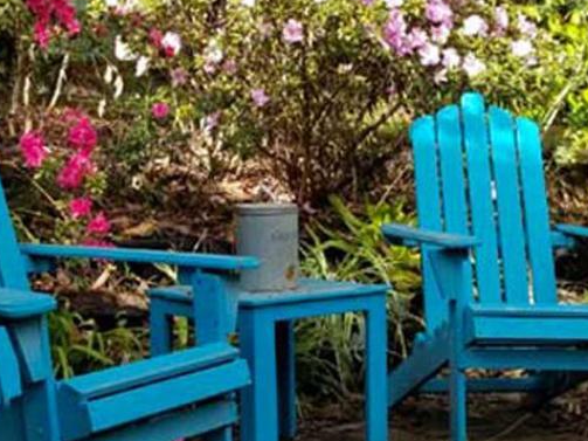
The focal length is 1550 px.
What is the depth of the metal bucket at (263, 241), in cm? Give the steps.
Opposite edges: (268, 201), (268, 292)
Physical span ≈ 20.6 cm
Apparent span = 292 − 201 = 91 px
Depth = focal length × physical span / apparent span = 1550 × 20.6 / 91 = 350.9 cm
